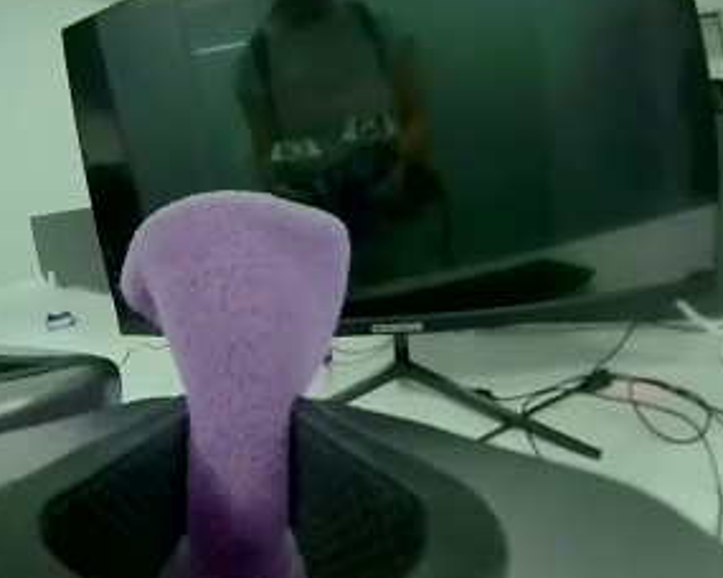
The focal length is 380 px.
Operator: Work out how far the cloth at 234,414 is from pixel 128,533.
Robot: 4 centimeters
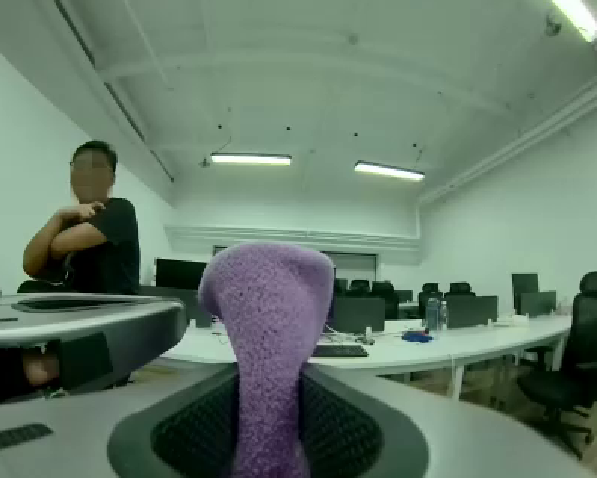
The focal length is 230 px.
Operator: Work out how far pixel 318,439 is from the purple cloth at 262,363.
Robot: 4 centimeters
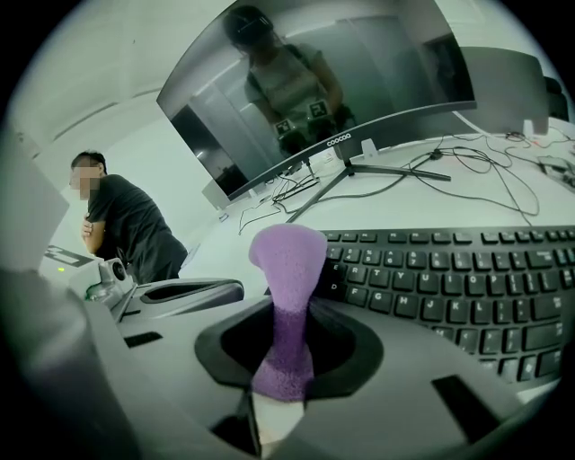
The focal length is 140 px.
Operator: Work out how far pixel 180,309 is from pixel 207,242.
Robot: 63 centimeters
